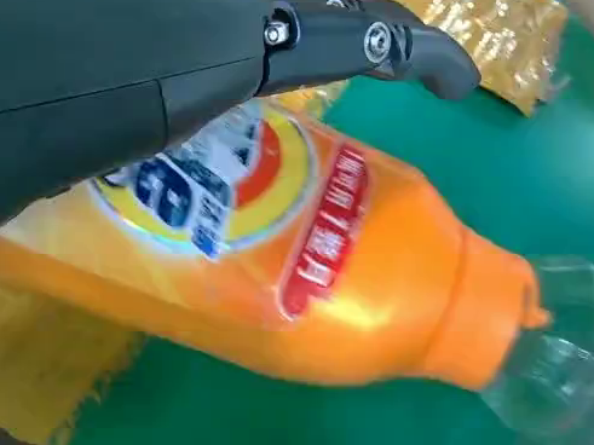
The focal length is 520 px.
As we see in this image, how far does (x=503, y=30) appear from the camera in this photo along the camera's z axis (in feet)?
0.90

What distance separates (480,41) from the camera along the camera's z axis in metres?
0.27

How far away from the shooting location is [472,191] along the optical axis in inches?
8.96

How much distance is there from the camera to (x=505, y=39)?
0.27 m

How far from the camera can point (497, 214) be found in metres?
0.22
